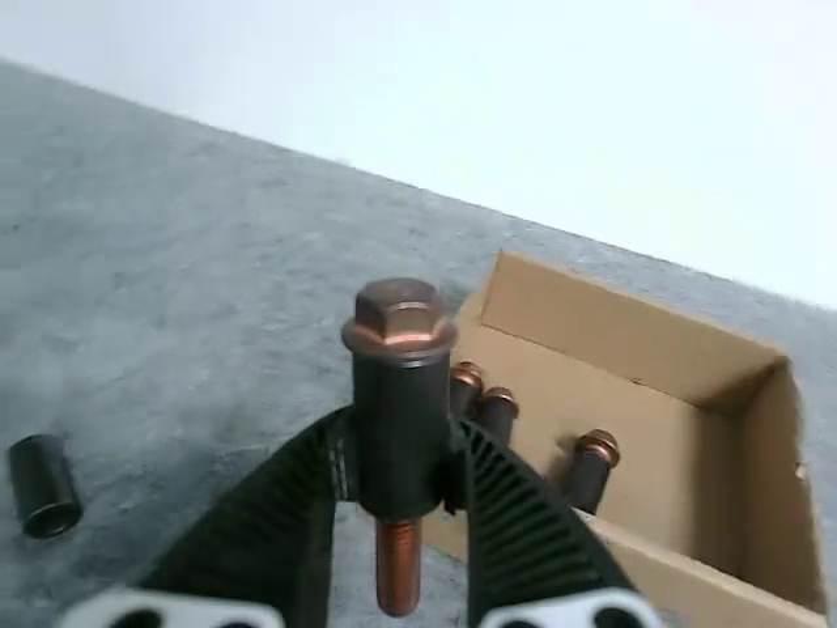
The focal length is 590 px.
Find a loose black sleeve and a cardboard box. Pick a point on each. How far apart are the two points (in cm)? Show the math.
Loose black sleeve: pixel (38, 487), depth ≈ 20.1 cm
Cardboard box: pixel (628, 326), depth ≈ 30.9 cm
Difference in the image plane ≈ 24.2 cm
Depth difference = 30.9 - 20.1 = 10.8 cm
Straight-line distance = sqrt(difference in the image plane^2 + depth difference^2) = sqrt(24.2^2 + 10.8^2) = 26.5 cm
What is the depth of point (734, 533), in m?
0.255
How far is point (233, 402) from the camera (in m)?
0.263
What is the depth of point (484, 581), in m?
0.080
